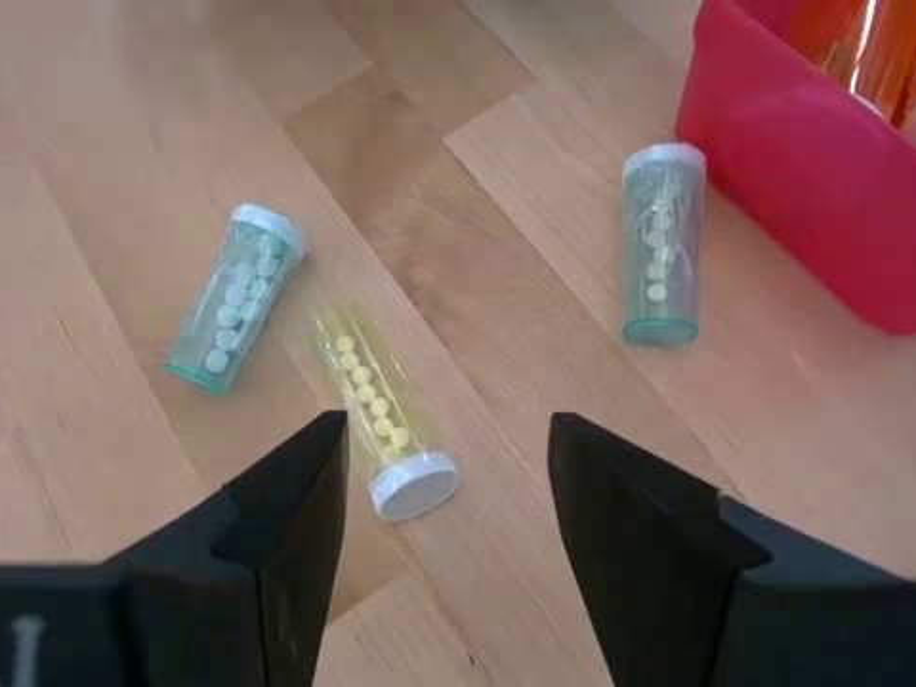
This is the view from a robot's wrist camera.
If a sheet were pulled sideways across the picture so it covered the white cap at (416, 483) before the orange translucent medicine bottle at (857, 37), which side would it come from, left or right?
left
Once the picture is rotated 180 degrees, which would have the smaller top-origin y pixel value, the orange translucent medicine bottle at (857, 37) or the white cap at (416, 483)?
the white cap
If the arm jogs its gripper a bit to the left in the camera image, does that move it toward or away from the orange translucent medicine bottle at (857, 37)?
away from
